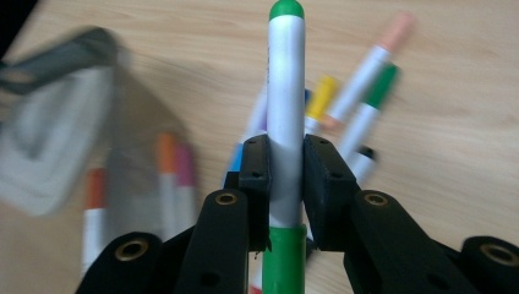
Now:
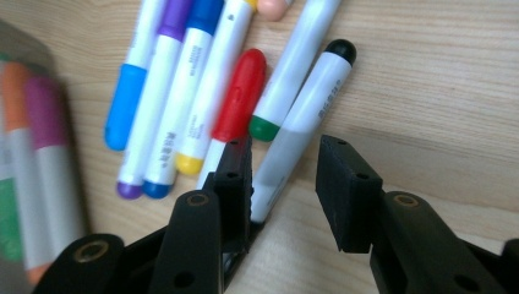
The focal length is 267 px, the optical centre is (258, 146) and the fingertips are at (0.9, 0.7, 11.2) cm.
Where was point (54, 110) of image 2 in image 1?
[184, 162]
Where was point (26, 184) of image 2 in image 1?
[170, 210]
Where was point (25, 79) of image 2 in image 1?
[173, 143]
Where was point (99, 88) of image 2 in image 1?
[218, 154]
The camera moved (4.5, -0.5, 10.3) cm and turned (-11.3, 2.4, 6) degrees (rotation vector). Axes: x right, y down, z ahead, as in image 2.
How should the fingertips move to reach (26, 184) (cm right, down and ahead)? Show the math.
In image 1: (170, 210)
Lens distortion: small
Without the rotation = (170, 210) rotated by (11.3, -2.4, -6) degrees = (165, 166)
Shift in x = 165 - 26 = 139 px
Pixels from centre = 165 - 258 = -93 px
Depth = (focal length * move right - pixels from centre * move ahead) / shift = (267 * 4.5 - (-93) * 10.3) / 139 = (1201.5 - (-957.9)) / 139 = 2159.4 / 139 = 15.5 cm
Right of the camera: about -13.7 cm
Down from the camera: about 2.2 cm
Offset = (right, down, depth) - fingertips = (-13.7, 2.2, 15.5) - (0.9, 0.7, 11.2) = (-14.6, 1.5, 4.3) cm
Is that point where the fingertips would close? no
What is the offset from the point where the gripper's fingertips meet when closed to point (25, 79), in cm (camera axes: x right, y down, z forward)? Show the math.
In image 1: (173, 143)
Lens distortion: small
Without the rotation = (173, 143) rotated by (11.3, -2.4, -6) degrees = (156, 99)
Shift in x = 156 - 25 = 131 px
Pixels from centre = 156 - 258 = -102 px
Depth = (focal length * move right - pixels from centre * move ahead) / shift = (267 * 4.5 - (-102) * 10.3) / 131 = (1201.5 - (-1050.6)) / 131 = 2252.1 / 131 = 17.2 cm
Right of the camera: about -15.2 cm
Down from the camera: about -4.4 cm
Offset = (right, down, depth) - fingertips = (-15.2, -4.4, 17.2) - (0.9, 0.7, 11.2) = (-16.1, -5.1, 6.0) cm
Is that point where the fingertips would close? no
